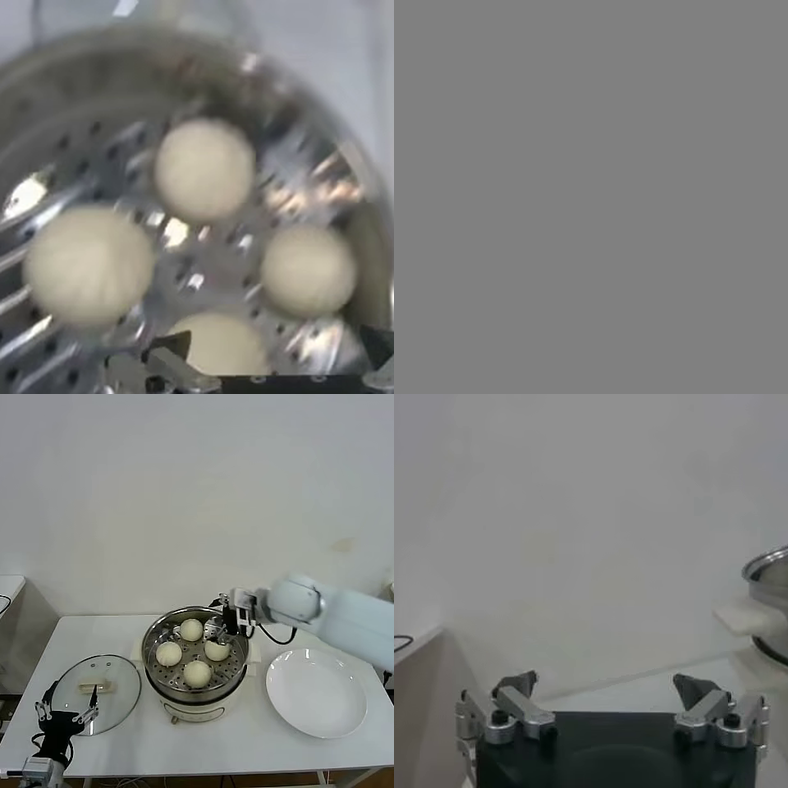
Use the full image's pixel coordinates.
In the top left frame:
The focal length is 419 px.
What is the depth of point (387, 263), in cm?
30.0
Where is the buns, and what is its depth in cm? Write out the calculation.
Location: (90, 265)
Endpoints: (43, 309), (135, 225)
Size in pixels = √((135 − 43)² + (309 − 225)²) = 125 px
Actual size ≈ 7.1 cm
Depth = focal length × actual size ÷ size in pixels = 419 × 7.1 ÷ 125 = 23.8 cm
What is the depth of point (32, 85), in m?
0.245
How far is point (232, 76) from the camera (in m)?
0.306
